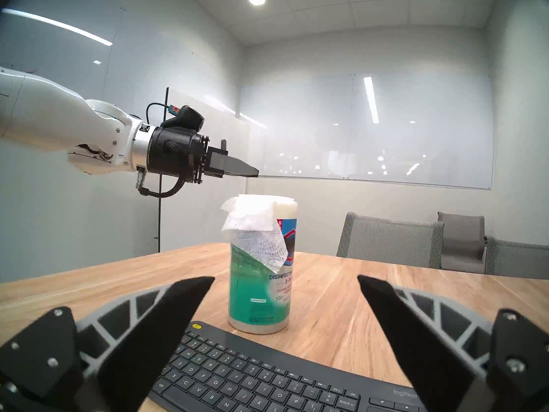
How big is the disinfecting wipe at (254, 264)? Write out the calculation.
True size ~ 21.4 cm
Opposite edges: (249, 332), (260, 195)
Apparent size = sqrt((260 - 249)**2 + (332 - 195)**2) = 137 px
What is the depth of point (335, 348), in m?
0.339
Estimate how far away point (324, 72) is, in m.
2.706
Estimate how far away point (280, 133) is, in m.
2.949
